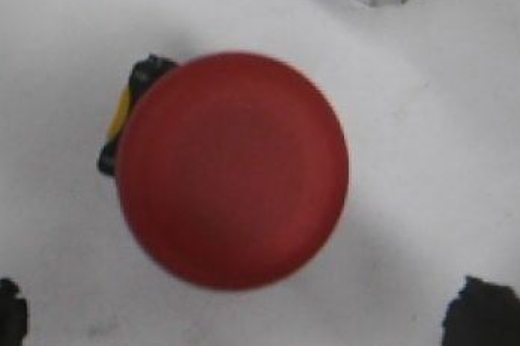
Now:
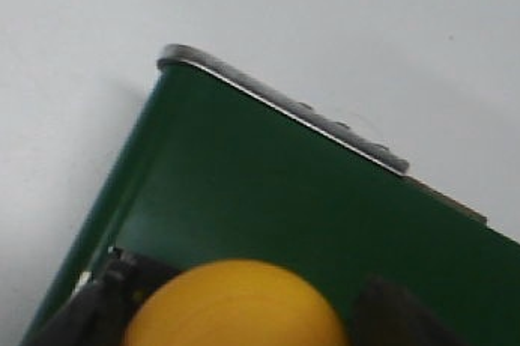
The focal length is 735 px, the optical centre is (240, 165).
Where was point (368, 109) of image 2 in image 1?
out of view
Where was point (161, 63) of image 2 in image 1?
out of view
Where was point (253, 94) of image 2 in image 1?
out of view
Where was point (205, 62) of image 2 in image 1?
out of view
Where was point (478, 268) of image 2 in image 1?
out of view
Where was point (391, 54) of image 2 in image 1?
out of view
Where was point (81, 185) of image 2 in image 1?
out of view
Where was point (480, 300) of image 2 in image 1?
out of view
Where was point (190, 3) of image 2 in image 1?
out of view
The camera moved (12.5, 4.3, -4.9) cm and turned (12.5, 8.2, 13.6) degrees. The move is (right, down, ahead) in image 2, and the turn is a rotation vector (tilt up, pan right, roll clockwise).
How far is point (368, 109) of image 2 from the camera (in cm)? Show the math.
Match in image 1: out of view, so can't triangulate
Estimated depth ≈ 30.3 cm
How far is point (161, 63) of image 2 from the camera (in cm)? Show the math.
Match in image 1: out of view, so can't triangulate
Estimated depth ≈ 21.9 cm
